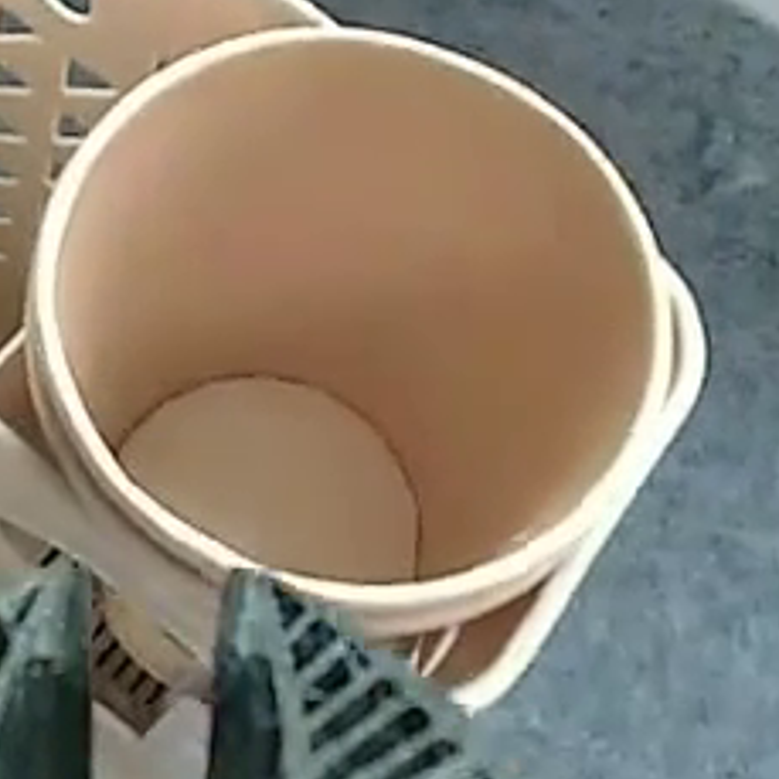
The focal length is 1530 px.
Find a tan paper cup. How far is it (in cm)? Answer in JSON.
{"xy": [345, 324], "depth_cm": 24.5}
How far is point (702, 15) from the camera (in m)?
0.434
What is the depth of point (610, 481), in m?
0.176
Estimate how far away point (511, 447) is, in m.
0.220
